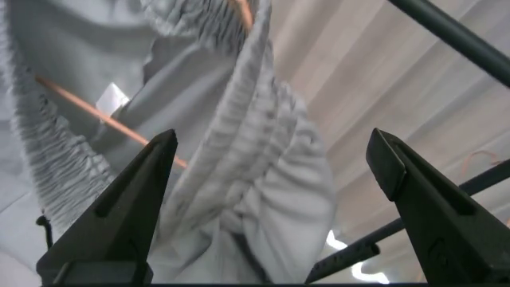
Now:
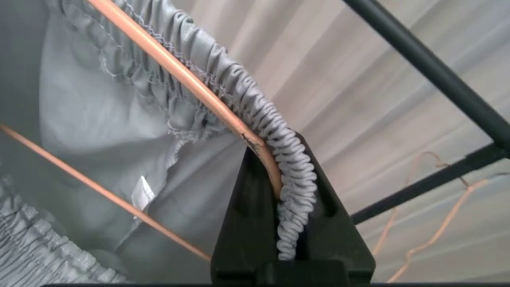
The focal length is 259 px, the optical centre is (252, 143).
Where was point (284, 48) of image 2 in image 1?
[317, 59]
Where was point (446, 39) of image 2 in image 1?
[490, 37]
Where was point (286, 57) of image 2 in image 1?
[319, 67]
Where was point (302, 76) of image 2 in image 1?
[336, 85]
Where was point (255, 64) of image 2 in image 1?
[288, 77]
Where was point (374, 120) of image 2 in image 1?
[415, 126]
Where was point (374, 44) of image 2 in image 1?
[410, 48]
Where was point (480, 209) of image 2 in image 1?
out of view
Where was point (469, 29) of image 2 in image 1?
out of view
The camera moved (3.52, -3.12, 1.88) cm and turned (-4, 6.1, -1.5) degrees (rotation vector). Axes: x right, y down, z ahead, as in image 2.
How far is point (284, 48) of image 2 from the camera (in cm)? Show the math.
In image 1: (317, 59)
Lens distortion: small
Corrected for the turn = (317, 59) rotated by (4, -6.1, 1.5) degrees = (292, 42)
Parallax in x = 292 − 284 = 8 px, too small to triangulate
Estimated depth ≈ 105.1 cm
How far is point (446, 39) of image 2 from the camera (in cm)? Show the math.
In image 1: (490, 37)
Lens distortion: too large to triangulate
Estimated depth ≈ 82.4 cm
